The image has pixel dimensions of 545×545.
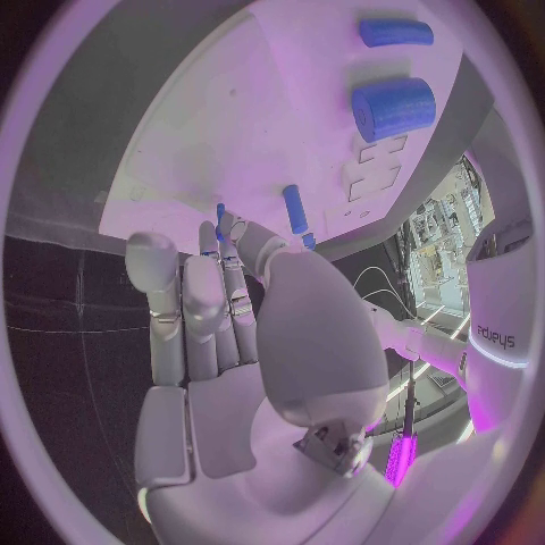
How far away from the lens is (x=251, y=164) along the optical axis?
0.398ft

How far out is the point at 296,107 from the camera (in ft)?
0.266

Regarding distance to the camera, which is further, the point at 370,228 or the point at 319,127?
the point at 370,228

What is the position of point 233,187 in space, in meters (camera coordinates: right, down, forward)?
(-0.034, -0.067, 0.143)

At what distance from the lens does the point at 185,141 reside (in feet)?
0.275

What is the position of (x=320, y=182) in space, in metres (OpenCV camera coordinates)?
(0.063, -0.084, 0.162)

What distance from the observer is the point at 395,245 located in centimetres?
68.0

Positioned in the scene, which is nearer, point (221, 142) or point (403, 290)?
point (221, 142)

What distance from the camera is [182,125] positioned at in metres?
0.073

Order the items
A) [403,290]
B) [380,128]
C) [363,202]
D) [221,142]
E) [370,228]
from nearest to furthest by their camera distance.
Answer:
[380,128]
[221,142]
[363,202]
[370,228]
[403,290]

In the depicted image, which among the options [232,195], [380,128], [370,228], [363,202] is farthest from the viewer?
[370,228]

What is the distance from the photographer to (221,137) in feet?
0.301

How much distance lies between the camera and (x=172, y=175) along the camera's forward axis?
10.5 cm

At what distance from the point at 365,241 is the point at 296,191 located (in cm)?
50.4

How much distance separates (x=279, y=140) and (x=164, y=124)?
85 millimetres

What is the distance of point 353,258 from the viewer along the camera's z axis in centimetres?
71.4

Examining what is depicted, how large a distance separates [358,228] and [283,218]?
263 millimetres

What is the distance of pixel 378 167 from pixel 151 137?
0.205 meters

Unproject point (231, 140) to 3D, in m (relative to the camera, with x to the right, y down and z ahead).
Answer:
(-0.027, -0.078, 0.096)

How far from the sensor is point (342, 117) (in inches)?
3.51

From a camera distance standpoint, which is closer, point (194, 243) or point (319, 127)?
point (319, 127)

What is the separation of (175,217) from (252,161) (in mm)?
104
